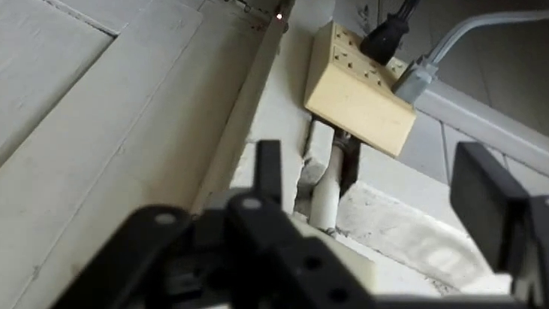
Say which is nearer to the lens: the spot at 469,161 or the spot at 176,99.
the spot at 469,161
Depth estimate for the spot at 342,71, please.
41.7 cm
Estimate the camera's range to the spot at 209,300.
12.1 cm
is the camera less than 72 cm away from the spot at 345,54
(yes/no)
yes
